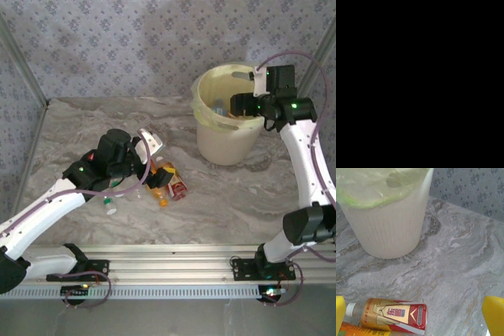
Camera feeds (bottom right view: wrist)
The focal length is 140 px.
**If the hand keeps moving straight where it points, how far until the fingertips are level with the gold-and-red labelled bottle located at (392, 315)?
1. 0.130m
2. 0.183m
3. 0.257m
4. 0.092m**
1.

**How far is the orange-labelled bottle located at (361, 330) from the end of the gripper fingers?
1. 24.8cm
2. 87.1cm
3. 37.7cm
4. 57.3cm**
1.

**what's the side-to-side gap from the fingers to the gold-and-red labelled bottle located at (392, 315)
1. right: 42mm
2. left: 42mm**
2.

